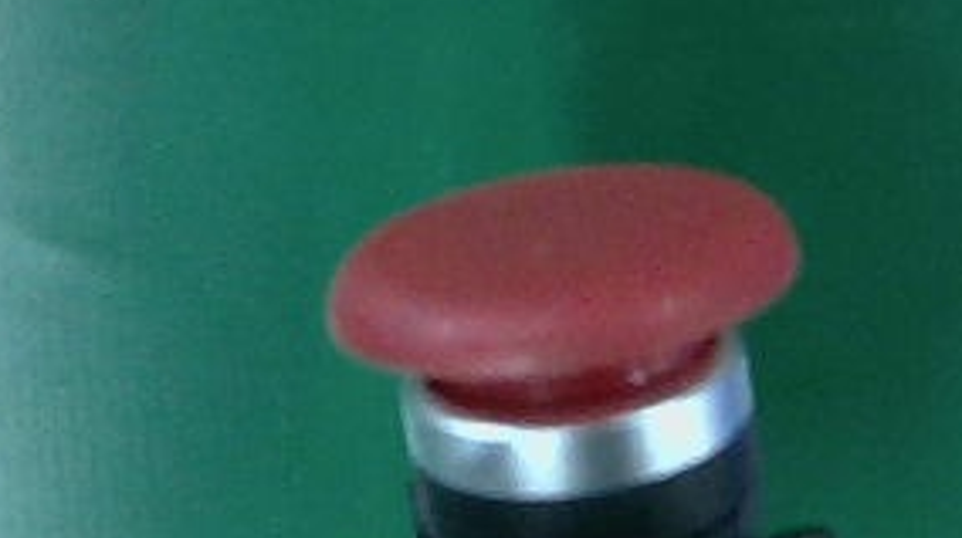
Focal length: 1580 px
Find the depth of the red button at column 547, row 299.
The camera is 138 mm from the red button at column 547, row 299.
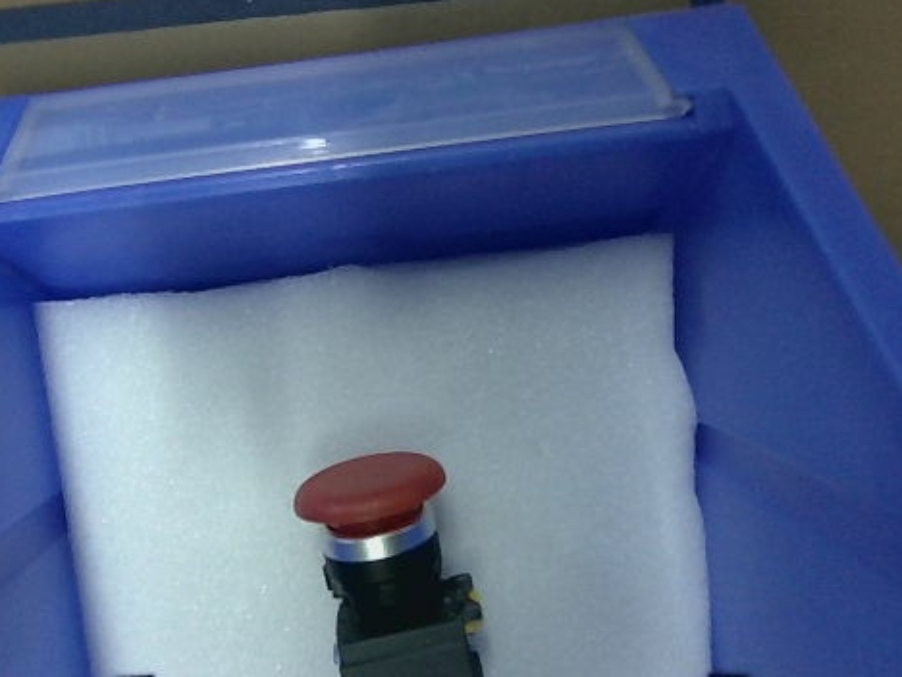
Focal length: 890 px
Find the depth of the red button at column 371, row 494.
The camera is 210 mm from the red button at column 371, row 494.
